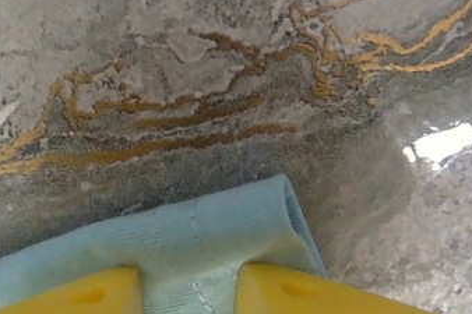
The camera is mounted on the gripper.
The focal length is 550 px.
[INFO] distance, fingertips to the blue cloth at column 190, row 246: 0.6 in.
